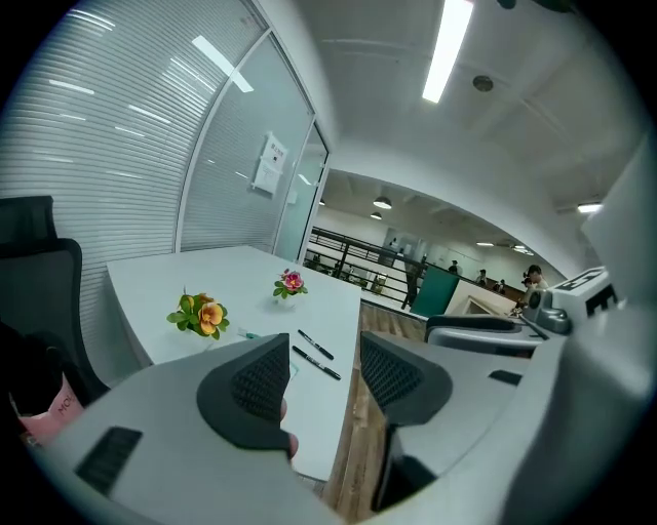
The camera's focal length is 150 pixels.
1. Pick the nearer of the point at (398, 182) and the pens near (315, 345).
the pens near (315, 345)
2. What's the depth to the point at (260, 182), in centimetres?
114.4 centimetres
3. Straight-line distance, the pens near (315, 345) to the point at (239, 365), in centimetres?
41.1 centimetres
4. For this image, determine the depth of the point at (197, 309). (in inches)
9.1 inches
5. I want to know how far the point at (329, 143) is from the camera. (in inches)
81.6 inches
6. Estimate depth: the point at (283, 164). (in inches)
53.4 inches
